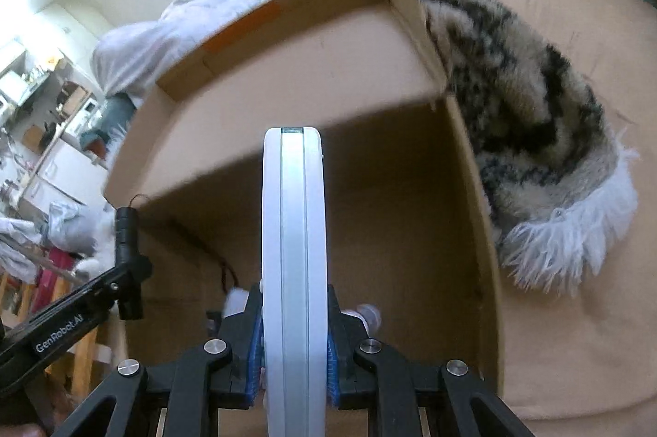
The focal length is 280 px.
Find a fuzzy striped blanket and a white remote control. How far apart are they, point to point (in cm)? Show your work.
Fuzzy striped blanket: pixel (526, 123), depth ≈ 15.8 cm
White remote control: pixel (293, 289), depth ≈ 9.0 cm
Gap in the image plane ≈ 20.9 cm
Depth gap = 15.8 - 9.0 = 6.8 cm
Distance = √(gap in the image plane² + depth gap²) = √(20.9² + 6.8²) = 22.0 cm
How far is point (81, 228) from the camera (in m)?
1.50
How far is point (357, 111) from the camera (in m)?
0.13
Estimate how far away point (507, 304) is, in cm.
16.3
